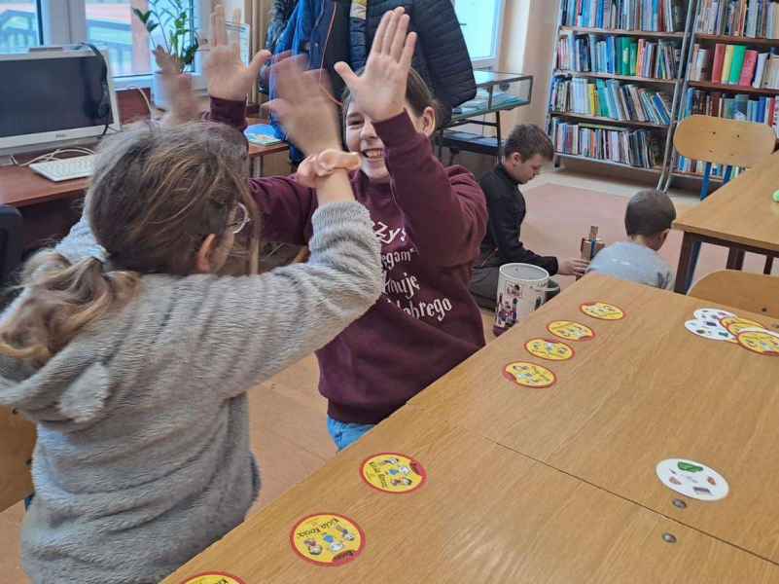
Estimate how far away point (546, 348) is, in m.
1.33
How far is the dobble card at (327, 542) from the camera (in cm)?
83.7
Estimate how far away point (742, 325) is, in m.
1.47
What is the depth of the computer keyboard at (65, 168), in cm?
253.9
